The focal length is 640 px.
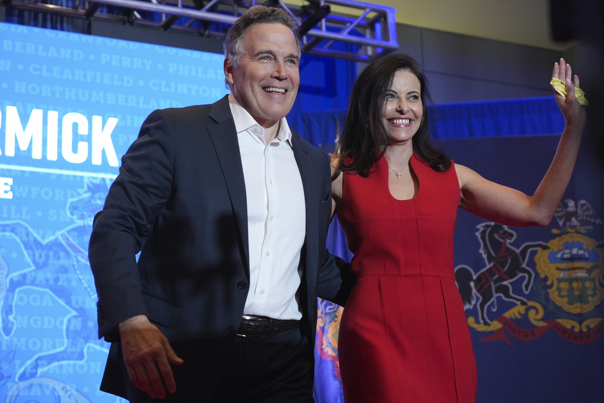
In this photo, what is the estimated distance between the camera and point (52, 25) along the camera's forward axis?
16.2ft

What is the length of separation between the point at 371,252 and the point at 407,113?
50 cm

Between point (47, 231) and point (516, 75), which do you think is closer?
point (47, 231)

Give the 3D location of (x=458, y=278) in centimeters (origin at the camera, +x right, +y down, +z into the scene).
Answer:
(113, 55, 462)

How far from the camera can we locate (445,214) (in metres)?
2.08

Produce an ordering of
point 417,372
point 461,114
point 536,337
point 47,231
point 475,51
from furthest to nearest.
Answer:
1. point 475,51
2. point 461,114
3. point 536,337
4. point 47,231
5. point 417,372

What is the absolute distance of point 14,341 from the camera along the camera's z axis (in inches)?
141

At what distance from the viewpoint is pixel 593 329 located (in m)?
4.53

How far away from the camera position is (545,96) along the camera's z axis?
753 centimetres

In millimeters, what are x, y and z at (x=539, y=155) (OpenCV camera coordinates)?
(1751, -339, 4723)

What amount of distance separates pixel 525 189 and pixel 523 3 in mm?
3153

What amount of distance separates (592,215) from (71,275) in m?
3.62

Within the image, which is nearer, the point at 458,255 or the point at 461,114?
the point at 458,255

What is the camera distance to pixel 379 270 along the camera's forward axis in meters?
1.99

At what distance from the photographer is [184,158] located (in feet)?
5.23

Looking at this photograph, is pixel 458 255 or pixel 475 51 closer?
pixel 458 255

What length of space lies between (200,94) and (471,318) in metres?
2.44

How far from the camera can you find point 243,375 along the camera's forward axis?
158 centimetres

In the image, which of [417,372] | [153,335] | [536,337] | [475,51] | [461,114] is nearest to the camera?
[153,335]

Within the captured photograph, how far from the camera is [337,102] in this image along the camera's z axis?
6.27m

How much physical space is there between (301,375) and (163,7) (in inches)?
130

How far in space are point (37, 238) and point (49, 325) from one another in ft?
1.64

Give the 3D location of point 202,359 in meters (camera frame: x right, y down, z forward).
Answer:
(-0.24, 0.38, 1.54)
